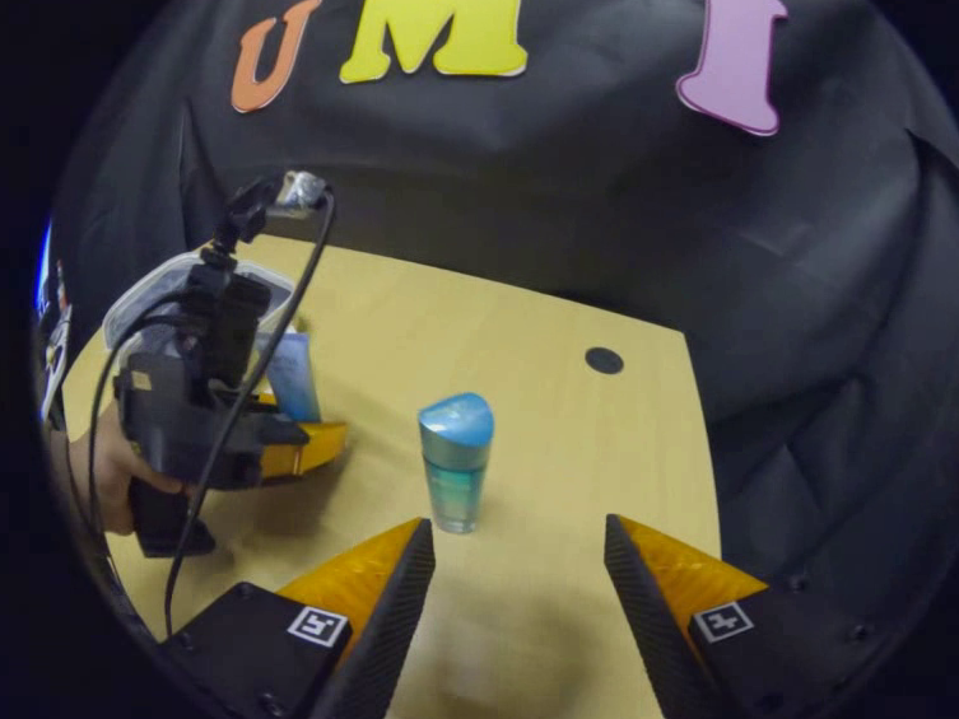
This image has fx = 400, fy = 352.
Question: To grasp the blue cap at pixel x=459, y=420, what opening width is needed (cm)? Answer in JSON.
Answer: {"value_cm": 3.9}

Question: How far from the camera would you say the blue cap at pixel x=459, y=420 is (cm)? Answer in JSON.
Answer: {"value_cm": 21.5}

